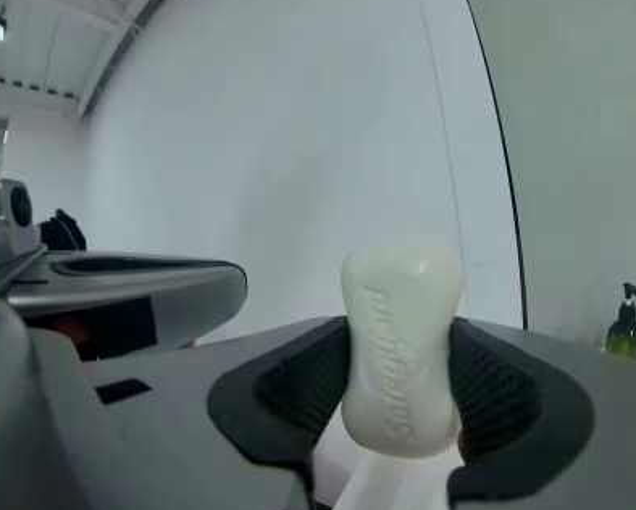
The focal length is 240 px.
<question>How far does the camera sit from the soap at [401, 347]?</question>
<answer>Maybe 10.1 cm.</answer>
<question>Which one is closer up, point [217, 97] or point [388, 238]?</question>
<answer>Point [388, 238] is closer to the camera.</answer>
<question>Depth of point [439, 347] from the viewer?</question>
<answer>That's 9.9 cm.</answer>
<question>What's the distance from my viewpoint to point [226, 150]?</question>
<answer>It's roughly 69.5 cm from the lens.</answer>
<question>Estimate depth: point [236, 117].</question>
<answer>About 65.7 cm.</answer>
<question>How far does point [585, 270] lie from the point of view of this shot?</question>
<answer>36.5 cm, roughly.</answer>
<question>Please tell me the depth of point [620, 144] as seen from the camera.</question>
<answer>Looks like 24.4 cm.</answer>
